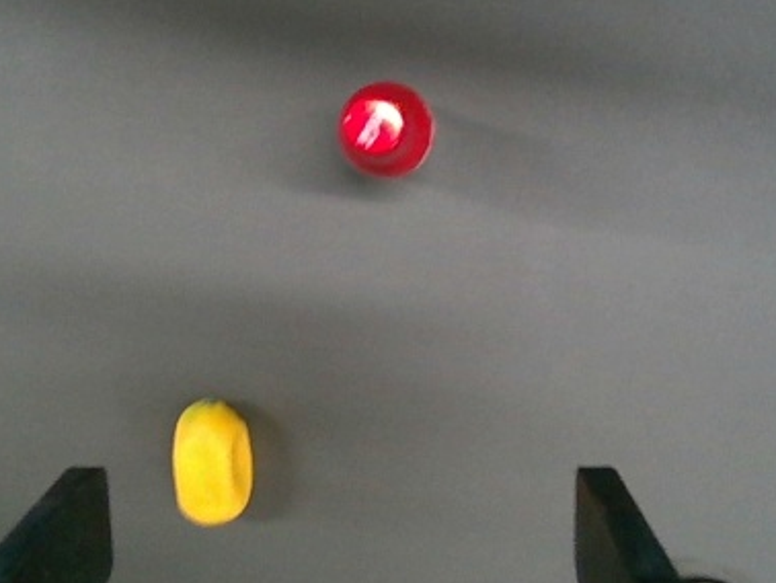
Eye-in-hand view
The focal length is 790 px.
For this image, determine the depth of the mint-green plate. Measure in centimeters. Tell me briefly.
The camera can't see the mint-green plate from here.
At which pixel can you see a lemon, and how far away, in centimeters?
column 212, row 460, 50.4 cm
